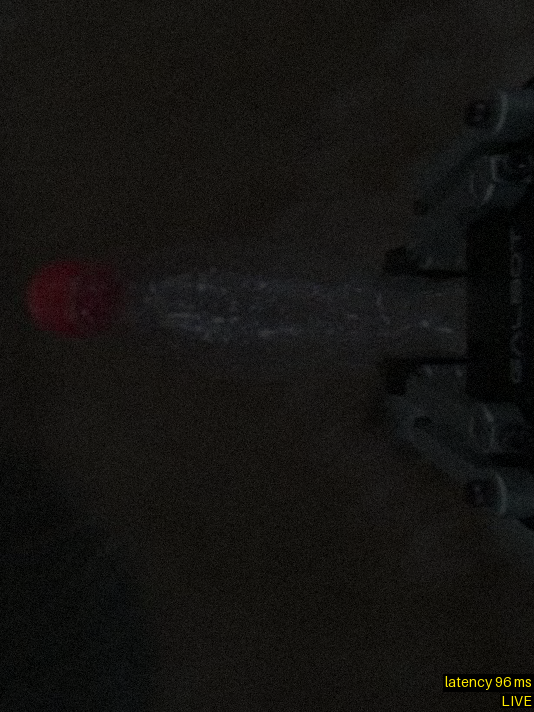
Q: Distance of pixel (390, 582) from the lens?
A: around 44.7 cm
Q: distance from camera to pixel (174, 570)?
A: around 56.7 cm
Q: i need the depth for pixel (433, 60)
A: around 38.4 cm
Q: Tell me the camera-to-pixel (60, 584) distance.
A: around 66.8 cm
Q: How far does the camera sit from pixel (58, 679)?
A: around 69.4 cm
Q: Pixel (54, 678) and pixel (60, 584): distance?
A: around 13.4 cm
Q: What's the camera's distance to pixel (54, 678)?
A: around 69.6 cm
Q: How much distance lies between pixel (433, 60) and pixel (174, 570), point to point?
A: around 48.1 cm
